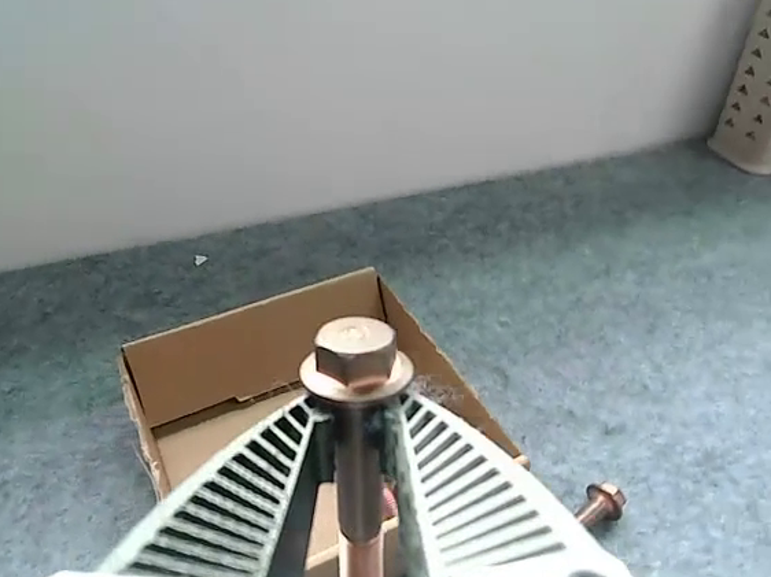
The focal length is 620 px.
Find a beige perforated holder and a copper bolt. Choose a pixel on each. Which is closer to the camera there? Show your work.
Beige perforated holder: at (764, 134), depth ≈ 55.5 cm
Copper bolt: at (605, 498), depth ≈ 31.0 cm
Comparison: 31.0 < 55.5
Closer: copper bolt
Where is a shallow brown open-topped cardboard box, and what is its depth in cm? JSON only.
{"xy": [203, 378], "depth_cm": 34.4}
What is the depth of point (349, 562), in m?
0.136
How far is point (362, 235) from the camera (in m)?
0.493
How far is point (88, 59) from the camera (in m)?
0.388
